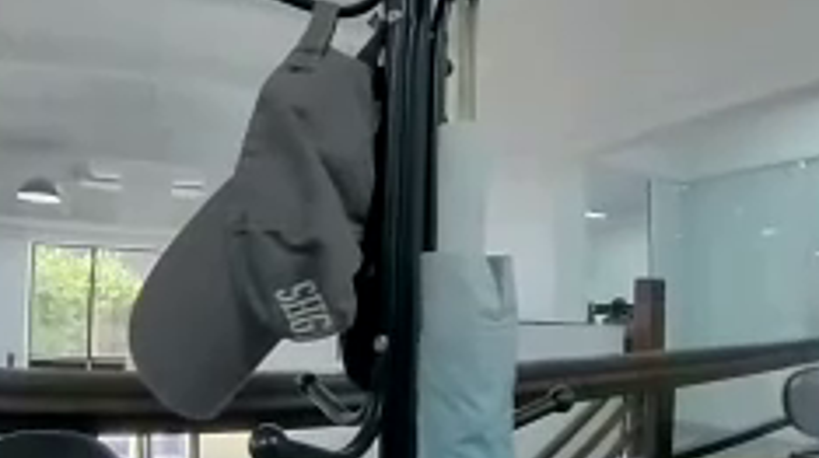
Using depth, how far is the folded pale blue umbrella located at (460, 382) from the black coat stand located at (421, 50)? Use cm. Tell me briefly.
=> roughly 24.4 cm
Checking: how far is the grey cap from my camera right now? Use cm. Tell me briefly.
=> It's 30.0 cm away.
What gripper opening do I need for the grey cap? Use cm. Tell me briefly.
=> Around 10.1 cm across.
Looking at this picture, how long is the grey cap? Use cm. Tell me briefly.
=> Best guess, 25.3 cm.
